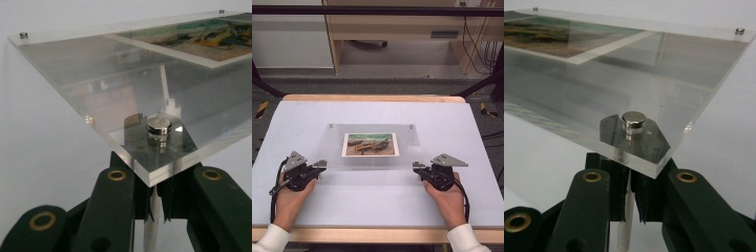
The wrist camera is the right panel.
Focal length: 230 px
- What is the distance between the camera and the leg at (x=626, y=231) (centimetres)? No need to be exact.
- about 9 centimetres
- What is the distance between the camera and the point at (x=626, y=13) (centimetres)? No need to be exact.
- about 33 centimetres
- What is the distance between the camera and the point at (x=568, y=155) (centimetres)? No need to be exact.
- about 16 centimetres
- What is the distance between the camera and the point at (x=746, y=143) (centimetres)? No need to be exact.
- about 16 centimetres
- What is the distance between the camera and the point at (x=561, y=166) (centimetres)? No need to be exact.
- about 16 centimetres
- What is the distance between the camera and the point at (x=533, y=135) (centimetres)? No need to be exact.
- about 18 centimetres
